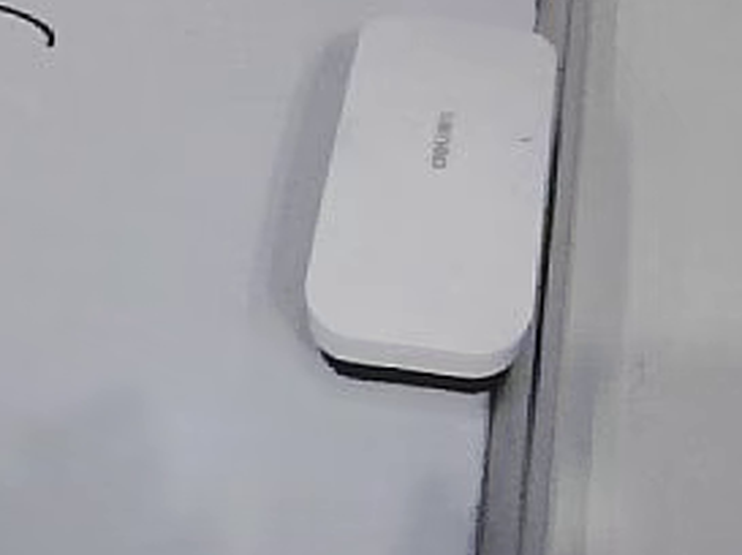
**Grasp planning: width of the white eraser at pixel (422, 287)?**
The width across the white eraser at pixel (422, 287) works out to 6.1 cm.

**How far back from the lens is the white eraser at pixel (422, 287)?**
The white eraser at pixel (422, 287) is at a depth of 35.5 cm.

